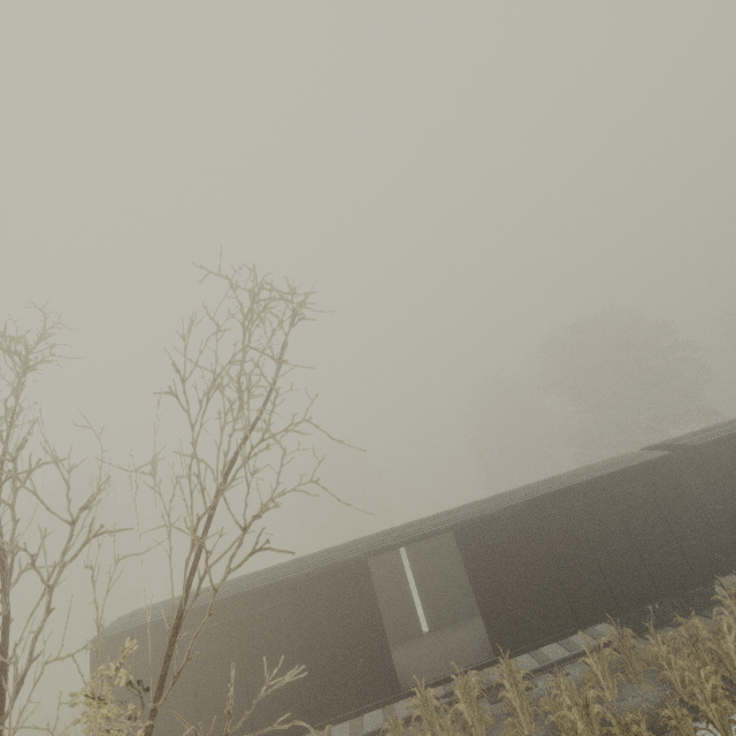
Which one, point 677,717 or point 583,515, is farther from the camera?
point 583,515

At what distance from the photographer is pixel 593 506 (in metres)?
11.7

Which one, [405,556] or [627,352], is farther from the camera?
[405,556]

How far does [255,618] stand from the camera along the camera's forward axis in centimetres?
1045

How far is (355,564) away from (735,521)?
12.2 meters

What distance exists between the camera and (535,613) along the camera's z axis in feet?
34.8

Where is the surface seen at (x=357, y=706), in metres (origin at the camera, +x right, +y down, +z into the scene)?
(-0.29, 9.02, 9.80)

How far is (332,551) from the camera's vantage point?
39.1 ft

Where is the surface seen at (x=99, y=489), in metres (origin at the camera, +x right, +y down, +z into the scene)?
(-3.65, 1.65, 5.00)

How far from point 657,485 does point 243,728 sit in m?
14.0

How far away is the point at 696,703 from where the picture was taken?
8.02 m

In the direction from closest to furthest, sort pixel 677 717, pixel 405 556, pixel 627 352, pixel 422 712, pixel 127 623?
1. pixel 677 717
2. pixel 422 712
3. pixel 127 623
4. pixel 627 352
5. pixel 405 556

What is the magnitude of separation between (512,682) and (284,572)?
22.3 ft

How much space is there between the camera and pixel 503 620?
1054 cm

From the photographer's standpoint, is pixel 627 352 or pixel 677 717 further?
pixel 627 352

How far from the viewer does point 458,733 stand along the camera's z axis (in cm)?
866

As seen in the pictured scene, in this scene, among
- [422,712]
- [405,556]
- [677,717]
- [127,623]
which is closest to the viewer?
[677,717]

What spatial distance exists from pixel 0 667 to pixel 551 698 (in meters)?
11.2

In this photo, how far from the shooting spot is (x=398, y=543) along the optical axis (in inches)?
435

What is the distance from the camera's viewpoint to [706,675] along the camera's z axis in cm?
855
